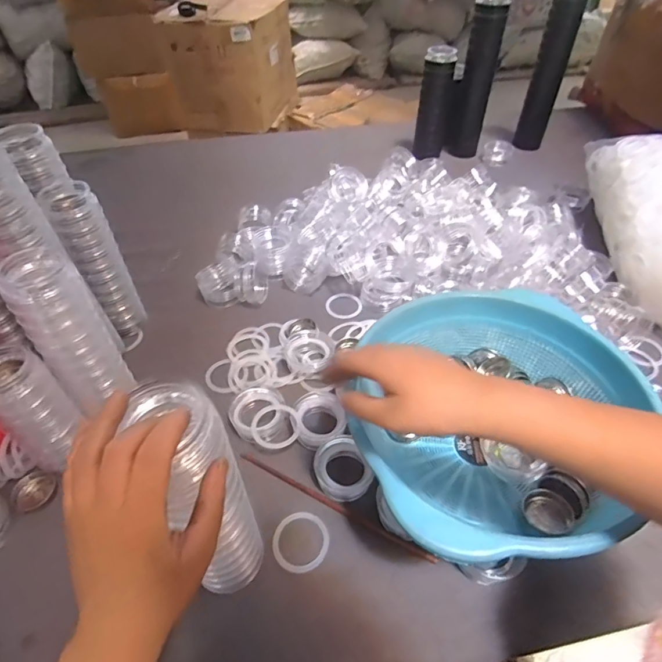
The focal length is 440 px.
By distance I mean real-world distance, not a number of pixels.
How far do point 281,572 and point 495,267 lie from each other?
1.763ft

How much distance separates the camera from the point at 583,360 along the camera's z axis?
47.7 cm

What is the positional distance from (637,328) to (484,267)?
243 millimetres

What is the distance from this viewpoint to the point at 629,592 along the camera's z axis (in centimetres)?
42.6

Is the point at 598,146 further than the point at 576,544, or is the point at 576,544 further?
the point at 598,146

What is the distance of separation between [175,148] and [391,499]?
1.281 meters

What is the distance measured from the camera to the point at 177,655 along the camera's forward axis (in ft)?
1.282

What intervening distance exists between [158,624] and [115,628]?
25mm

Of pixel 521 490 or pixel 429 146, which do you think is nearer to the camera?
pixel 521 490

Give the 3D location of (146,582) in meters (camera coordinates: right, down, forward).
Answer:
(-0.096, 0.131, 0.230)

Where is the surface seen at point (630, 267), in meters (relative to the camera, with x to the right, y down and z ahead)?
(0.481, -0.102, 0.709)

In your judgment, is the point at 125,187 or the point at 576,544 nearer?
the point at 576,544

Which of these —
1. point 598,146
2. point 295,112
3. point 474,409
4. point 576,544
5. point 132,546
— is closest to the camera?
point 132,546

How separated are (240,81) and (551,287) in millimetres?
1703

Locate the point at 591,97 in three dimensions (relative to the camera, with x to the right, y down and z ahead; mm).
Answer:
(758, -681, 1286)

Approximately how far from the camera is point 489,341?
21.13 inches

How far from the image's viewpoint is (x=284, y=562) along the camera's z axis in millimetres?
444

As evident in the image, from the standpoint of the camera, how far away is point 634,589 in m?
0.426

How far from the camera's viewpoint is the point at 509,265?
70.6 cm

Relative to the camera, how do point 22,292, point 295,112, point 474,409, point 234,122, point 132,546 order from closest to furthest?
point 132,546, point 474,409, point 22,292, point 234,122, point 295,112

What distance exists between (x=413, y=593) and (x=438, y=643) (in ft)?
0.143

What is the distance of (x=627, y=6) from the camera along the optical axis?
3.510ft

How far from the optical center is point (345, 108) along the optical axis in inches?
86.43
